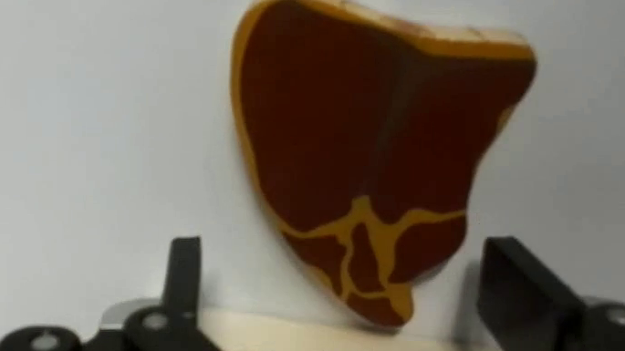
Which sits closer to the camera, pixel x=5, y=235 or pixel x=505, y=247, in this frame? pixel x=505, y=247
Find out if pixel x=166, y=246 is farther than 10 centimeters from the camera yes
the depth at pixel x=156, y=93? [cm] 16.9
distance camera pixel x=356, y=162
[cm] 17.0
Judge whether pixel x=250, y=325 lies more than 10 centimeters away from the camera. yes
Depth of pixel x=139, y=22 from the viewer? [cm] 16.0
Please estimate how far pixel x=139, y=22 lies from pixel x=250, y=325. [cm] 9.3
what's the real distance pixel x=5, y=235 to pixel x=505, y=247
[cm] 14.0
